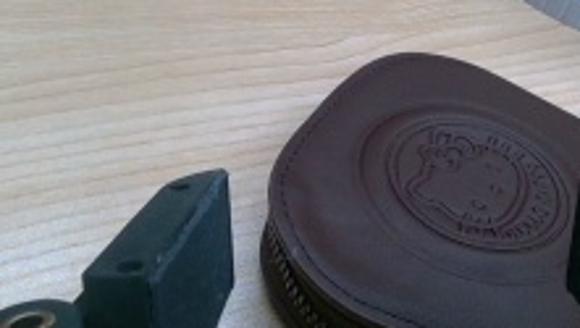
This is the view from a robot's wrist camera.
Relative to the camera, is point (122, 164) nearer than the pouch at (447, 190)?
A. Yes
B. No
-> B
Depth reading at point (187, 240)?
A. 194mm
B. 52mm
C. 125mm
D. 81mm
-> D
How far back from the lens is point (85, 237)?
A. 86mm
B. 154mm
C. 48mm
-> B
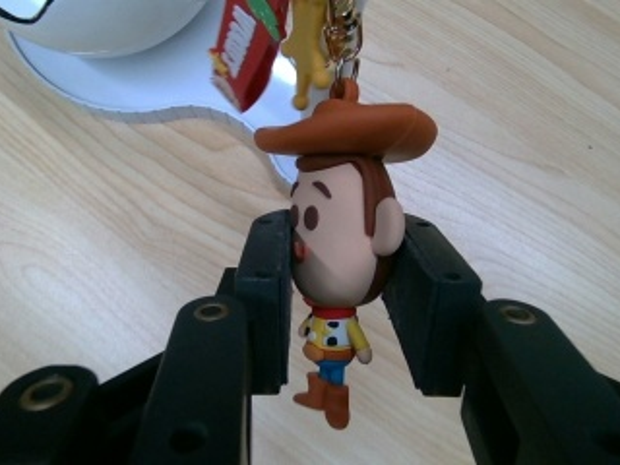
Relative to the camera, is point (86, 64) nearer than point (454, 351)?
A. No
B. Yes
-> A
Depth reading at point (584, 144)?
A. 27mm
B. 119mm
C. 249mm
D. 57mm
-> C
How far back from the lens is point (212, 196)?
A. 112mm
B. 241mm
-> B
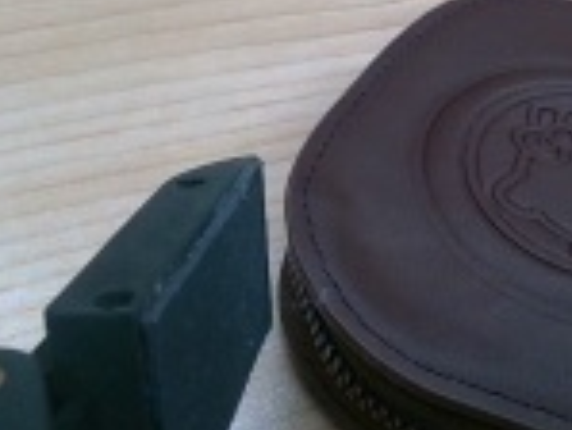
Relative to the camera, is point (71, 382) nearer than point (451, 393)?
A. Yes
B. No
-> A
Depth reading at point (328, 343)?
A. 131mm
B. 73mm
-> A
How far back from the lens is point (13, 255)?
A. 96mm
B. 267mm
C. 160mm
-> C
